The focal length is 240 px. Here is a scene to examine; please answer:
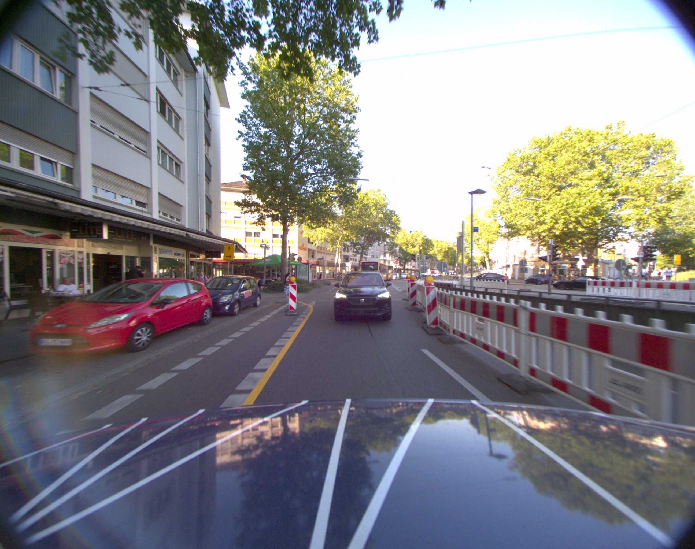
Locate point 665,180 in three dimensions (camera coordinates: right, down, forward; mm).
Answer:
(39015, -11853, 30050)

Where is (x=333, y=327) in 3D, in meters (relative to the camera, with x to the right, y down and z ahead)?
(-0.47, 1.59, 7.76)

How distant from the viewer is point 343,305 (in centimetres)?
768

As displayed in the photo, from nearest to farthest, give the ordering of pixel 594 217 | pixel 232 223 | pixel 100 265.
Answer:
pixel 100 265 → pixel 594 217 → pixel 232 223

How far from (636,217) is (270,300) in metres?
45.0

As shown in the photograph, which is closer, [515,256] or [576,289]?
[576,289]

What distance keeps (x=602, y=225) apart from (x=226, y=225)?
5427 centimetres

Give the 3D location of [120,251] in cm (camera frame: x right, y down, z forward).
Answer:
(-1082, -123, 1156)

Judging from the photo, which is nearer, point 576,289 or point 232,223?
point 576,289

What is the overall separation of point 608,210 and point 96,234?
52.9 m

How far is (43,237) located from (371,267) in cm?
2762

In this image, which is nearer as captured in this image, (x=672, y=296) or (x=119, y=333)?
(x=119, y=333)

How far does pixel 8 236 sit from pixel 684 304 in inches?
912

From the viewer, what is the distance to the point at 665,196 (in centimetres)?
3315

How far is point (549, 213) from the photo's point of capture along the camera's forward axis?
30390mm

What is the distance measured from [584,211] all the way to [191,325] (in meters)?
40.2

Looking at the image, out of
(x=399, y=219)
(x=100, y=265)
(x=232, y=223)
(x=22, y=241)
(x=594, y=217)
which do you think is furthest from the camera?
(x=399, y=219)

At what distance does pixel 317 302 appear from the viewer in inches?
553

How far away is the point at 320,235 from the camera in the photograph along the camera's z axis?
121 feet

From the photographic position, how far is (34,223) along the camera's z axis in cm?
787

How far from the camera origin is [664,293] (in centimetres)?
1124

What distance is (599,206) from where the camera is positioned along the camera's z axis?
31.4 metres

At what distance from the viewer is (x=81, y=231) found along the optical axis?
8.54m
